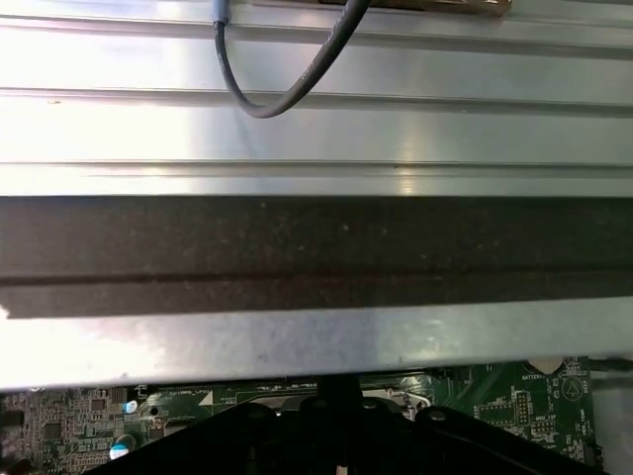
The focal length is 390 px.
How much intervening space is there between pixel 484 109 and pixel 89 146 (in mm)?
236

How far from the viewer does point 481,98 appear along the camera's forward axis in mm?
248

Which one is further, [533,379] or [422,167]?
[422,167]

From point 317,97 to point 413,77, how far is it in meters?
0.063

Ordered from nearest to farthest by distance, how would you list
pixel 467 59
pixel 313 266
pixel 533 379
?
1. pixel 313 266
2. pixel 533 379
3. pixel 467 59

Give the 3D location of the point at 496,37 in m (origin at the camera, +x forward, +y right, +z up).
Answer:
(0.251, 0.118, 0.135)

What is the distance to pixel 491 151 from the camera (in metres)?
0.249

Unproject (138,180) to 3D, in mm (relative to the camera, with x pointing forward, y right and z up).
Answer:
(219, -99, 36)

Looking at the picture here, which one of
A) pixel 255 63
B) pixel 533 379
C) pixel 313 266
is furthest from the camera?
pixel 255 63

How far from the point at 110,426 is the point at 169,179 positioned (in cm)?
12.9

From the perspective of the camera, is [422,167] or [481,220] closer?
[481,220]

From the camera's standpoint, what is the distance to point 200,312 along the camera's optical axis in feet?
0.132

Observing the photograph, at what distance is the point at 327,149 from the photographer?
0.236m

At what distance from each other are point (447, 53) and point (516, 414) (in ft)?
0.708

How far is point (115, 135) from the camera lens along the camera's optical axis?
21.5 cm

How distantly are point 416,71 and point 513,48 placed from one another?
0.228 feet

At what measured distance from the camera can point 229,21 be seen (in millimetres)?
226

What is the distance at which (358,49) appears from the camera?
240 mm

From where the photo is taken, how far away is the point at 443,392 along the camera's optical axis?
0.650ft

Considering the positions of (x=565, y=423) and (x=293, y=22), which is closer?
(x=565, y=423)

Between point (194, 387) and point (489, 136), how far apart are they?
0.742 feet

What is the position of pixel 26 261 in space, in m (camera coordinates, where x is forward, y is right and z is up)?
(0.037, -0.028, -0.002)

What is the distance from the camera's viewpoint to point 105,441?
0.175 meters
